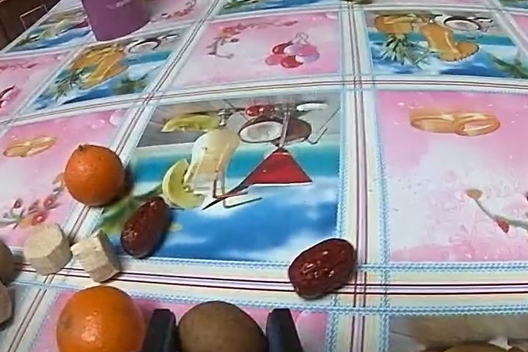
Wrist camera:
Prompt: In this photo, which way must the wrinkled dark red date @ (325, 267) travel vertically to reach the kiwi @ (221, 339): up or down?
[A] up [B] down
Response: B

Prompt: Compared with the wrinkled dark red date, which side is the kiwi on in the image, left or right?
[A] right [B] left
Response: B

